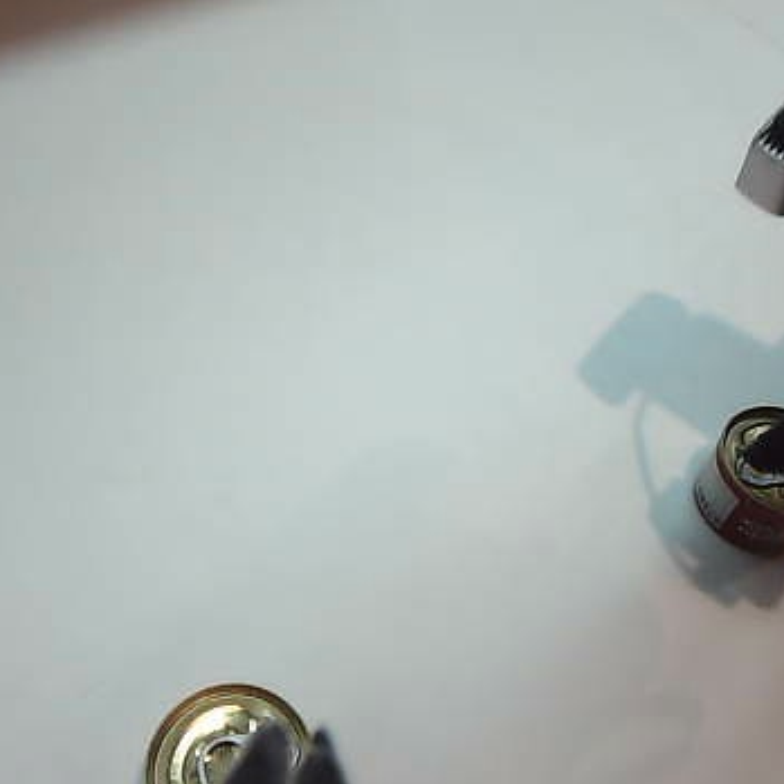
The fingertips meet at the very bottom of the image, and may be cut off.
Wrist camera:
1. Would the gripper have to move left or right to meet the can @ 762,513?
right
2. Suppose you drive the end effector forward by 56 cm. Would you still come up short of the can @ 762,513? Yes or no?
no
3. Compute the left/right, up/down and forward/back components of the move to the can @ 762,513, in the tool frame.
right by 16.1 cm, then down by 18.4 cm, then forward by 28.0 cm
